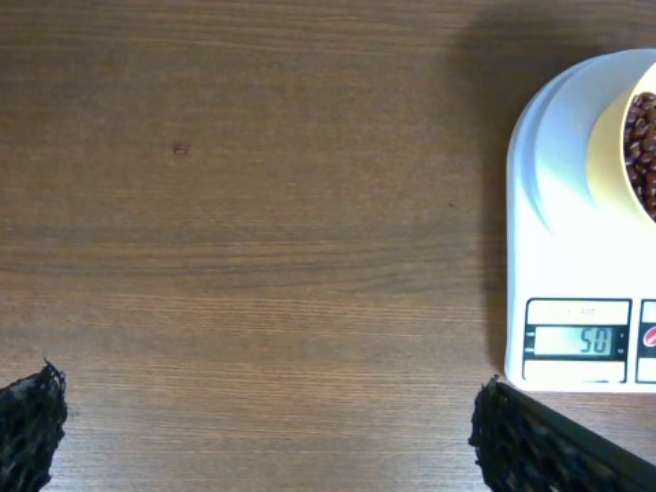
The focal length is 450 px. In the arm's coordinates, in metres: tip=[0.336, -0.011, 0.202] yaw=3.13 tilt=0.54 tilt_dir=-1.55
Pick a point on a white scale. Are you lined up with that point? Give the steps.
White scale: at (611, 294)
Going straight down, the gripper lands at: (281, 320)
Offset right in the image ≈ 0.214 m
Offset up in the image ≈ 0.021 m
Image right, in the arm's axes = (cos(yaw), sin(yaw)) = (cos(3.13), sin(3.13)) = (-1.000, 0.012)
Image up, in the arm's axes = (-sin(yaw), cos(yaw)) = (-0.012, -1.000)
Move = offset right × image right + offset up × image up = 0.214 × (-1.000, 0.012) + 0.021 × (-0.012, -1.000) = (-0.214, -0.018) m
Target = tip + move = (0.336, -0.011) + (-0.214, -0.018) = (0.122, -0.029) m
Distance to move = √((-0.214)² + (-0.018)²) = 0.215 m
Lined up (within 0.02 m)? 0.215 ≥ 0.02, so no
